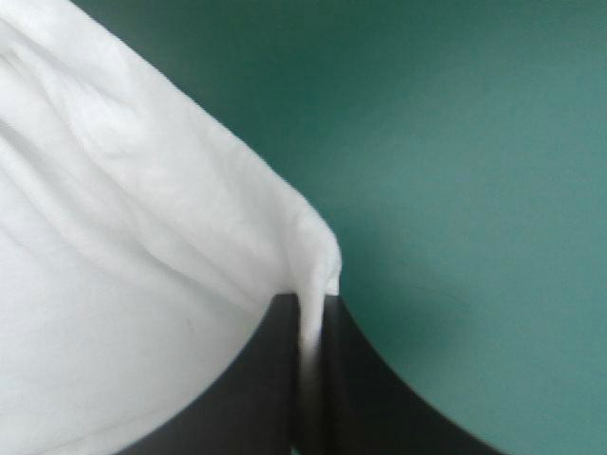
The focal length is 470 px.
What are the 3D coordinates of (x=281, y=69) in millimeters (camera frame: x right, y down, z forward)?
(-9, -57, 195)

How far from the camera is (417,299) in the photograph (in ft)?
0.620

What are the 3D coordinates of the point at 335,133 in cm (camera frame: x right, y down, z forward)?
(1.3, -3.0, 19.3)

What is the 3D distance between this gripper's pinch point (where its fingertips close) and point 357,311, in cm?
7.2

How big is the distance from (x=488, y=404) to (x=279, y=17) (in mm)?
178

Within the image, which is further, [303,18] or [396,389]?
[303,18]

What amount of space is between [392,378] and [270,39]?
15.5 cm

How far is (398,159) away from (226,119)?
73 mm

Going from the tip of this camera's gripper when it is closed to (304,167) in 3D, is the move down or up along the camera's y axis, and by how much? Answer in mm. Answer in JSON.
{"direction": "up", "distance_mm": 48}

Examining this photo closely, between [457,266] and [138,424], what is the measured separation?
13.8cm

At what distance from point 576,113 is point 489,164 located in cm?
3.8

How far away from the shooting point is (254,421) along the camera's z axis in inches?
2.63

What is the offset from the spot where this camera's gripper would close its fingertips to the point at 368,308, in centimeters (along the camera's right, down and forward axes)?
(2.5, 1.0, 6.8)

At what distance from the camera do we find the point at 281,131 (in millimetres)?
195

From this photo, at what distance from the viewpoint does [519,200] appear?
18.6 cm

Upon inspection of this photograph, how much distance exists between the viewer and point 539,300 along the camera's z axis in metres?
0.185

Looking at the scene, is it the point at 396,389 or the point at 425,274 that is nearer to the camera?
the point at 396,389

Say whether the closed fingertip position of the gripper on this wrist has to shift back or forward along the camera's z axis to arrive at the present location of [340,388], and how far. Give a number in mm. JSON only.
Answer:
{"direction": "back", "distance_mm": 44}

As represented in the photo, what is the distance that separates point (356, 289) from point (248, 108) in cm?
8.7

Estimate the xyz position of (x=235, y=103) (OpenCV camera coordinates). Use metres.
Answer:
(-0.028, -0.043, 0.196)

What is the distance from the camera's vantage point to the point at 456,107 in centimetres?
18.9

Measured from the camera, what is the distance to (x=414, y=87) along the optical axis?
0.191m

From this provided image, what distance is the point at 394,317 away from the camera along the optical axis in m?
0.190

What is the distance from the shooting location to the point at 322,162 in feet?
0.634

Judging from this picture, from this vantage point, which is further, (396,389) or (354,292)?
(354,292)
